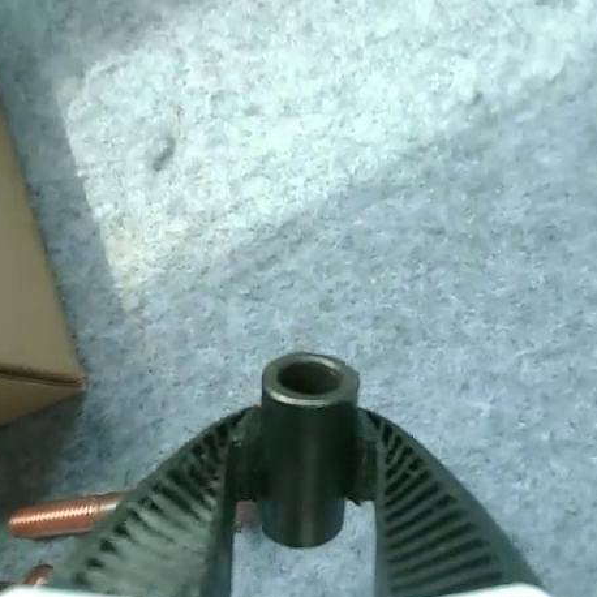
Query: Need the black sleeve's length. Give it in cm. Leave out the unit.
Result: 4
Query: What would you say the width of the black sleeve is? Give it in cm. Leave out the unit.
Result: 2
